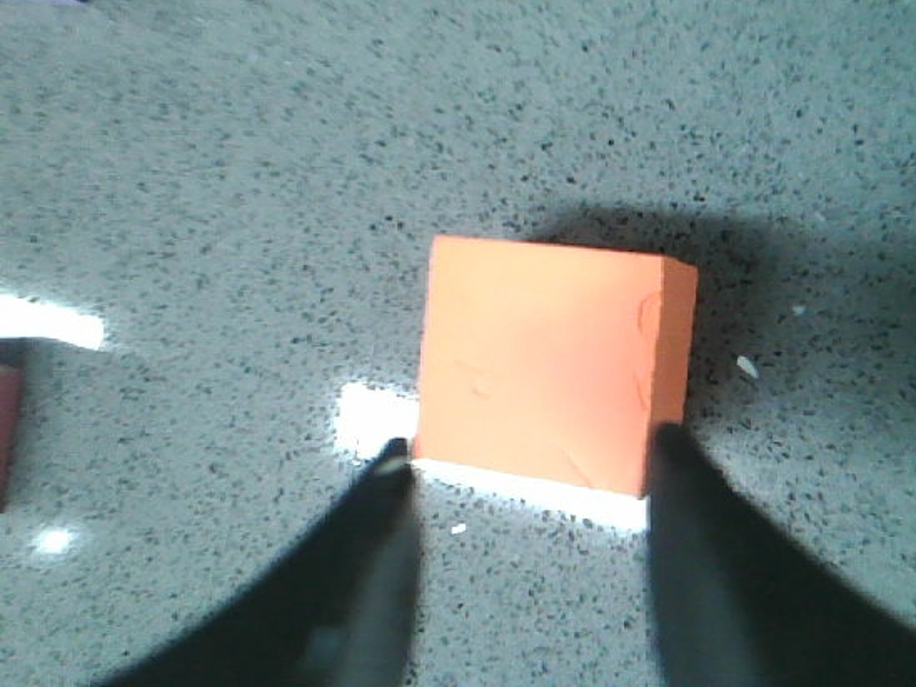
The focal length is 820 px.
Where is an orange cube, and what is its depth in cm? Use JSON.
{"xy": [558, 344], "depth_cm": 19.9}
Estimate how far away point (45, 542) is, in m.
0.32
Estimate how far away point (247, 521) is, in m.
0.30
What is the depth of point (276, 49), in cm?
30.1
